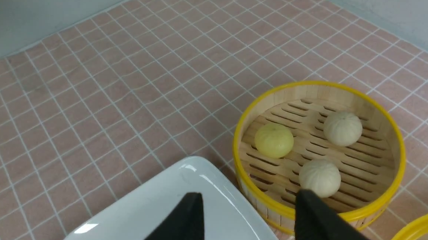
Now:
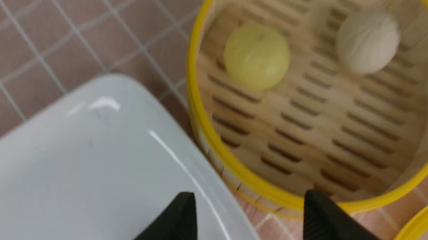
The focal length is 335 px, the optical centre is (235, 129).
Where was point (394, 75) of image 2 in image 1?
[369, 146]
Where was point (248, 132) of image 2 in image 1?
[272, 182]
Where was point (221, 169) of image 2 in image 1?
[255, 205]
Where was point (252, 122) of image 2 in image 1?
[274, 177]
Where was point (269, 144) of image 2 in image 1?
[286, 189]
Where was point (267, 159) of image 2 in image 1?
[285, 198]
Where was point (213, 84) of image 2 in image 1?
[249, 157]
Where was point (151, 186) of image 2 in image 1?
[214, 222]
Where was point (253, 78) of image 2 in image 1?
[271, 151]
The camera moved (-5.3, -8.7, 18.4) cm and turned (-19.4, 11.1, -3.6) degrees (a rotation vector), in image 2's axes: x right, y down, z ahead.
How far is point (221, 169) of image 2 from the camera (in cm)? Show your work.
In image 1: (255, 205)
Lens distortion: small
With the camera's turn undone = (255, 205) rotated by (19.4, -11.1, 3.6) degrees = (188, 89)
Parallax in y = 89 - 169 = -80 px
Pixels from centre = 89 - 129 = -40 px
Depth = (focal length × move down - pixels from centre × move ahead) / parallax = (335 × (-8.7) - (-40) × 18.4) / (-80) = (-2914.5 - (-736)) / (-80) = -2178.5 / (-80) = 27.2 cm
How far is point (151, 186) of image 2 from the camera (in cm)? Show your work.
In image 1: (214, 222)
Lens distortion: small
With the camera's turn undone = (214, 222) rotated by (19.4, -11.1, 3.6) degrees = (146, 103)
Parallax in y = 103 - 186 = -83 px
Pixels from centre = 103 - 129 = -26 px
Depth = (focal length × move down - pixels from centre × move ahead) / parallax = (335 × (-8.7) - (-26) × 18.4) / (-83) = (-2914.5 - (-478.4)) / (-83) = -2436.1 / (-83) = 29.4 cm
